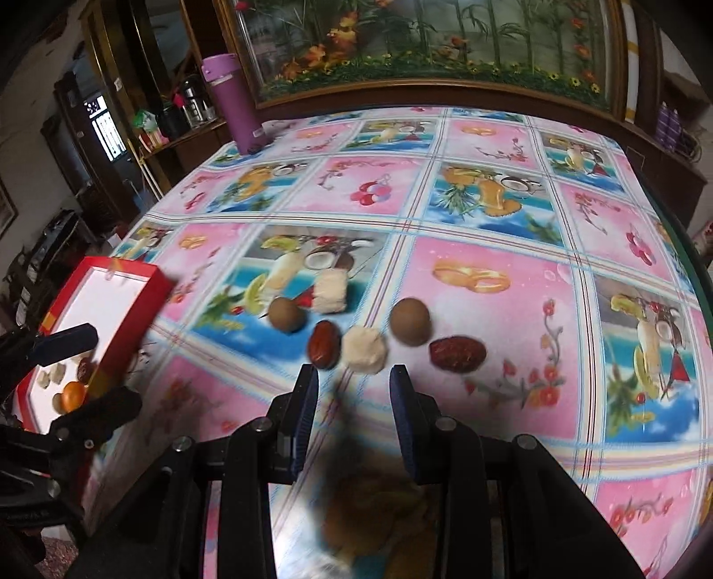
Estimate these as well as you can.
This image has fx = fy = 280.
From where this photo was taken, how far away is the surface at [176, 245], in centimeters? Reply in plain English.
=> Along the camera's viewing axis, the surface at [176, 245] is 28.2 cm out.
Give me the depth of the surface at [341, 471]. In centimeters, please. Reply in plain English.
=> The range from the camera to the surface at [341, 471] is 11.4 cm.
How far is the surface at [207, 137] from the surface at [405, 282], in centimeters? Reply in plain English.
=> From the surface at [207, 137] to the surface at [405, 282] it is 154.3 cm.
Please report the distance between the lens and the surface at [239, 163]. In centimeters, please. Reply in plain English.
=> The estimated depth of the surface at [239, 163] from the camera is 41.9 cm.
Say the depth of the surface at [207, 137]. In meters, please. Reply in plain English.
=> In camera coordinates, the surface at [207, 137] has a depth of 1.144 m.
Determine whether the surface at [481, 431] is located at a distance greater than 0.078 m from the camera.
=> Yes.
